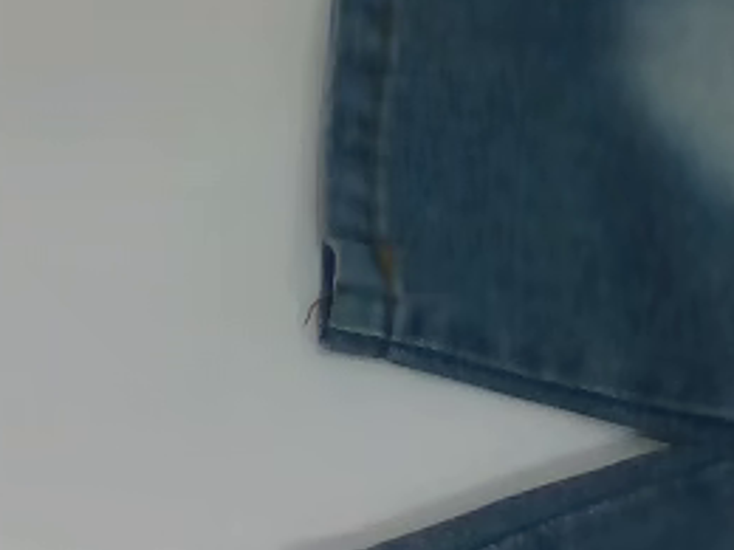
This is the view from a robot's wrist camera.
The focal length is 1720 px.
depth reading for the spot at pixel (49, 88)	46.9 cm.
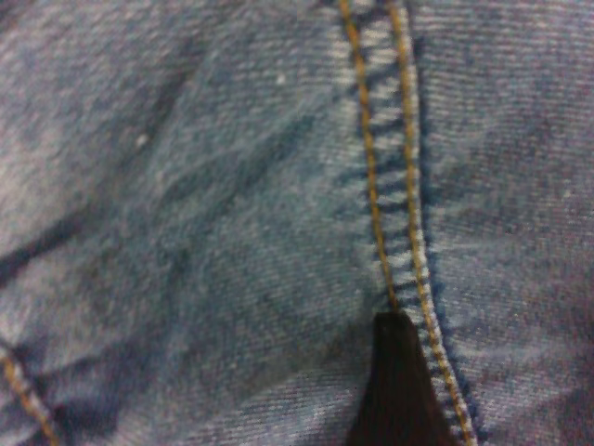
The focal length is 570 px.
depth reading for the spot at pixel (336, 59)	11.6 cm.
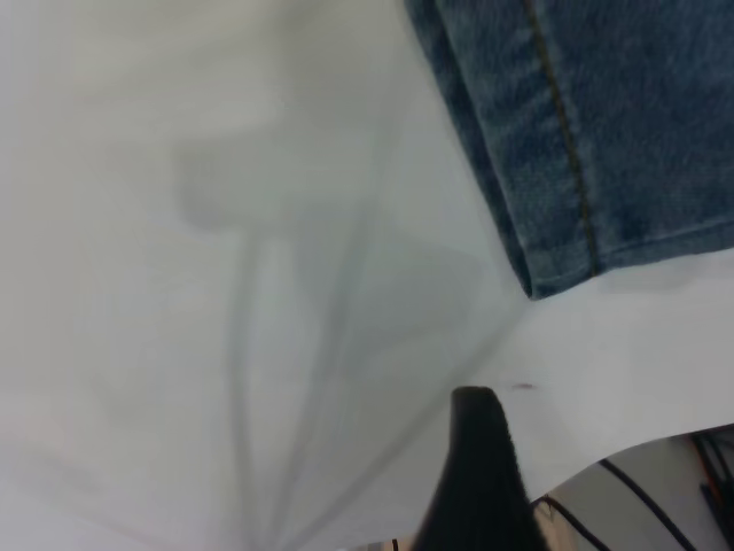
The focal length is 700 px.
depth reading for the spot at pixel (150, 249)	19.9 cm.
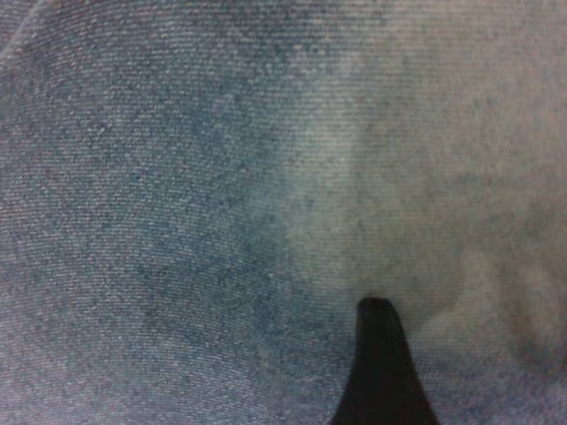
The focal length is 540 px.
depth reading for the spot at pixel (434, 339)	12.3 cm.
